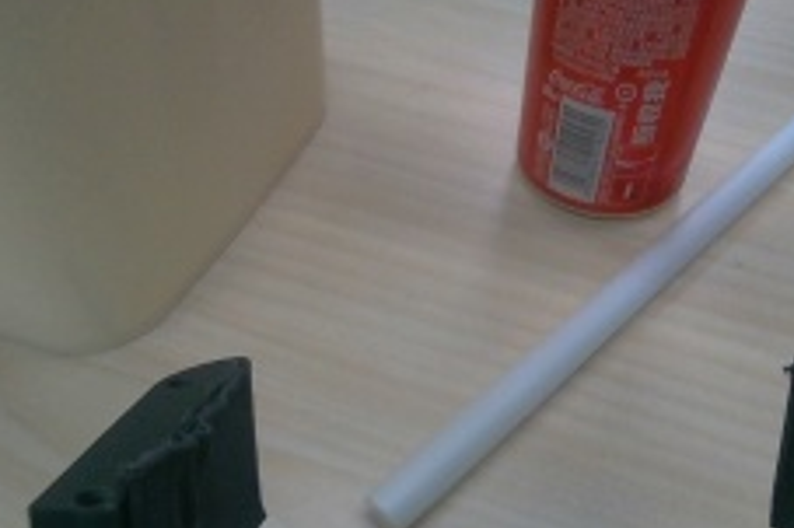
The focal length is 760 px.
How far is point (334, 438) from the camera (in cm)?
19.7
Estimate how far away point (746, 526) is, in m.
0.185
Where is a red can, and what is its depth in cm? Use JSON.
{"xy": [634, 57], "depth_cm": 19.4}
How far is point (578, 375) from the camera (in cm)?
20.9
